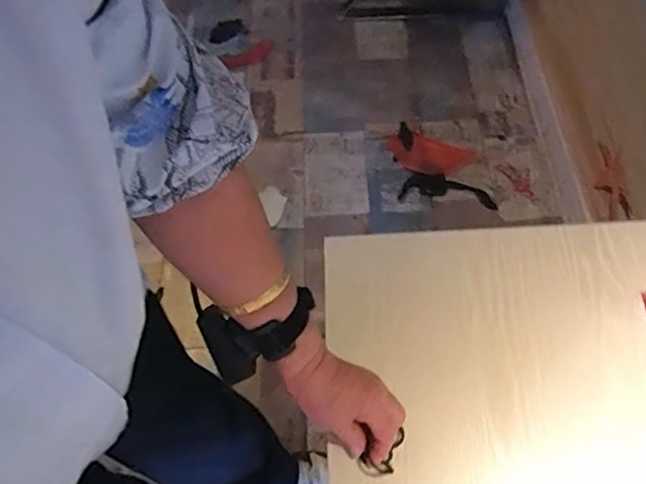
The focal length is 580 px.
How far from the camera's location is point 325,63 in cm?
205.0

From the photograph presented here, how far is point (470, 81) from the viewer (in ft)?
6.18

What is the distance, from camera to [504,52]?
188.5 centimetres

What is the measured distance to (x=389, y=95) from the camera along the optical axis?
1950mm

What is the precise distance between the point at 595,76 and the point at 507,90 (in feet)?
1.36

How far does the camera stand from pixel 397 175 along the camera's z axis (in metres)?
1.70

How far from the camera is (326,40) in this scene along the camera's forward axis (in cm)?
208.4

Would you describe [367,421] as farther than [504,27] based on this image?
No

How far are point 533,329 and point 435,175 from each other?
1055mm

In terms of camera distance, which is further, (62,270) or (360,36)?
(360,36)

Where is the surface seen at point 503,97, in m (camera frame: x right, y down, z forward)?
(0.582, -0.467, 1.806)

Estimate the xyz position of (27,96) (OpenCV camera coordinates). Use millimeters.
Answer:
(-120, -60, 258)

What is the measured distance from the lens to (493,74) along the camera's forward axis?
1.86m

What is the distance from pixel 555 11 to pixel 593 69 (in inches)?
11.76

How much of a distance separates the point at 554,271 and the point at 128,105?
51.7cm

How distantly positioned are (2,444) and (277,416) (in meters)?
1.07

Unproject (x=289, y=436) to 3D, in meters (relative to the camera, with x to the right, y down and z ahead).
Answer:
(-0.066, 0.420, 1.300)

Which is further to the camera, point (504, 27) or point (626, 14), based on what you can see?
point (504, 27)

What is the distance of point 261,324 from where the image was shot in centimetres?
51.0

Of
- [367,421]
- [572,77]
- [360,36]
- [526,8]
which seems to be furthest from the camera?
[360,36]

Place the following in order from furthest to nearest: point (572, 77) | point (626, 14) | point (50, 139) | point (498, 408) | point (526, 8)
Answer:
1. point (526, 8)
2. point (572, 77)
3. point (626, 14)
4. point (498, 408)
5. point (50, 139)

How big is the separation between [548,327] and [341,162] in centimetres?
115.1

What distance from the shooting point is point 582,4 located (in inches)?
57.92
